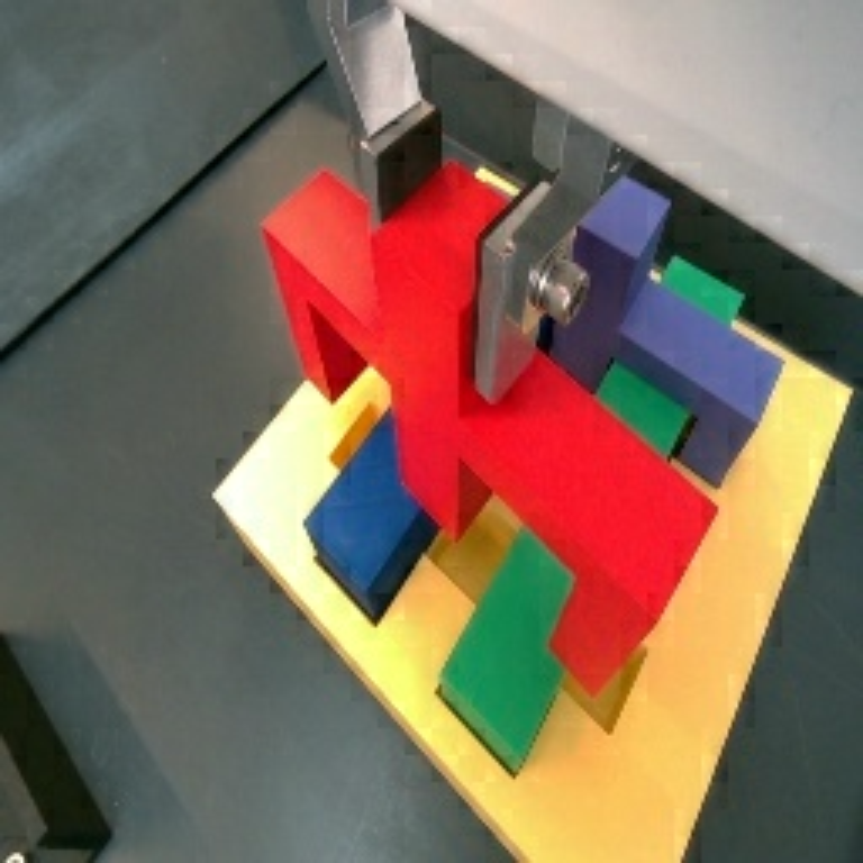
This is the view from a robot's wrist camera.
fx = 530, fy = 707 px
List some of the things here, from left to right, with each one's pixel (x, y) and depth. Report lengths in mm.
blue block: [369, 534]; 220 mm
green block: [503, 675]; 193 mm
purple block: [618, 237]; 214 mm
yellow board: [632, 793]; 199 mm
green block: [659, 419]; 232 mm
purple block: [689, 355]; 225 mm
green block: [706, 291]; 259 mm

